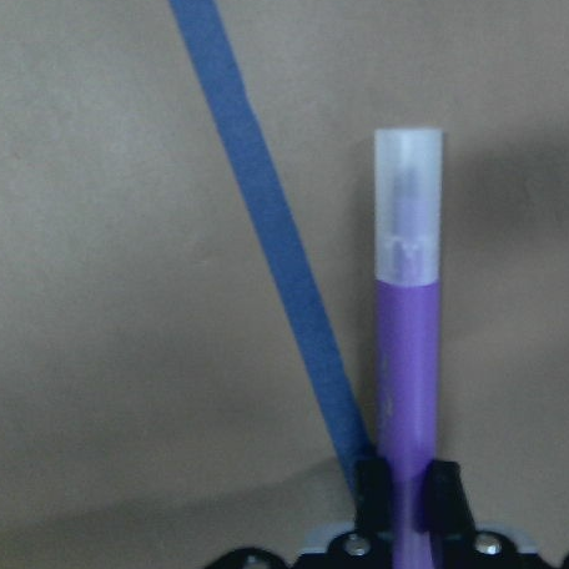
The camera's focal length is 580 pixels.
The gripper is lined up with the pen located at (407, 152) once it moves 0.003m to the left and 0.090m up.
